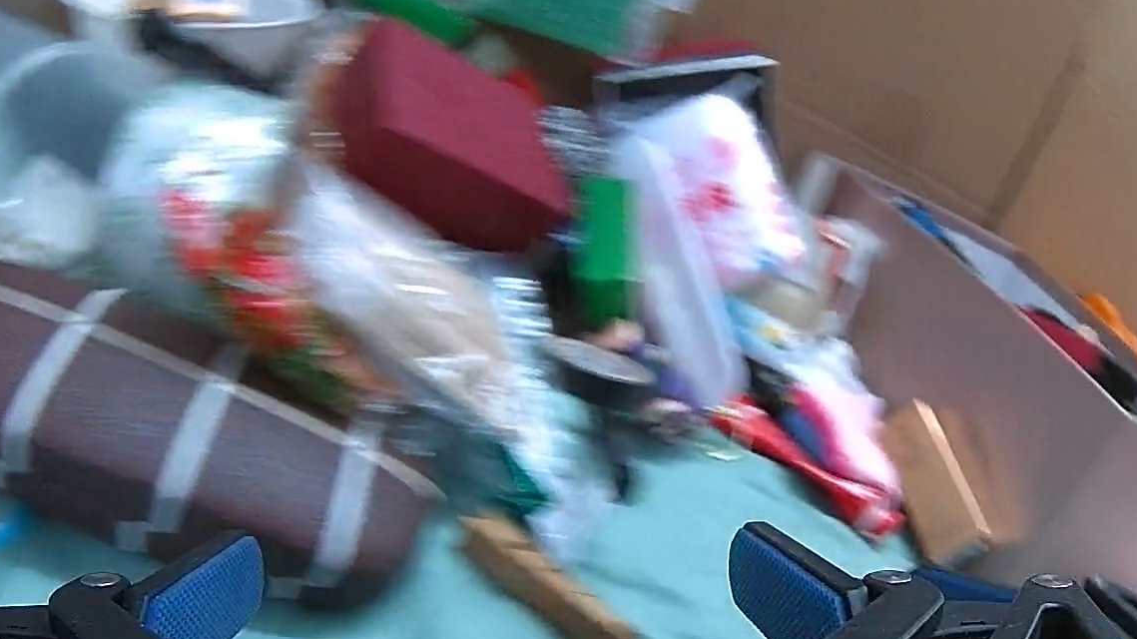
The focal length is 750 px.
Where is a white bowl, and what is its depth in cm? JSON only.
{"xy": [274, 30], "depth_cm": 28.2}
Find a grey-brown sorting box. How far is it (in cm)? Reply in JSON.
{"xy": [1049, 378], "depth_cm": 28.5}
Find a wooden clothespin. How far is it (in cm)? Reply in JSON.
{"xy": [545, 583], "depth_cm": 20.0}
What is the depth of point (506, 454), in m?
0.222
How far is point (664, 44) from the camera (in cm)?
42.2
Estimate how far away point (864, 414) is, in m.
0.366
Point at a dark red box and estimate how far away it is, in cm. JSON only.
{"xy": [445, 149], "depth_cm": 23.5}
